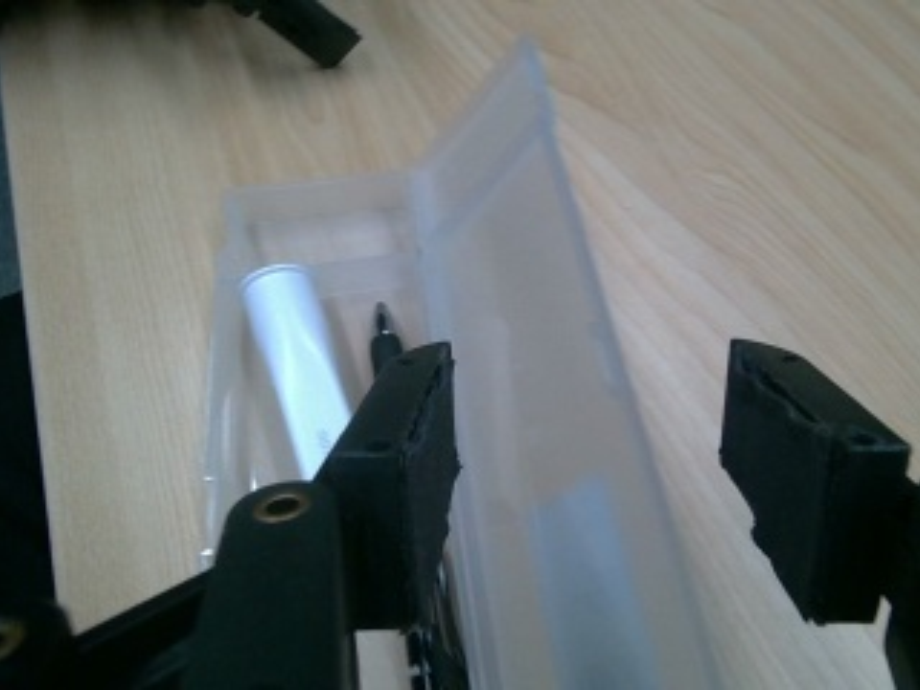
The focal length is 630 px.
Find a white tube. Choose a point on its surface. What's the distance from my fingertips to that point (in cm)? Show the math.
Where the fingertips would meet: at (588, 381), depth ≈ 11.2 cm
White tube: at (288, 323), depth ≈ 20.4 cm
Forward = object depth - fingertip depth = 20.4 - 11.2 = 9.2 cm
Right of the fingertips ≈ -9.1 cm
Down from the fingertips ≈ -1.3 cm
Total distance = sqrt(forward^2 + right^2 + down^2) = sqrt(9.2^2 + (-9.1)^2 + (-1.3)^2) = 13.0 cm
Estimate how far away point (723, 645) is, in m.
0.184
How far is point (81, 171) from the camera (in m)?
0.263
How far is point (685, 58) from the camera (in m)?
0.321
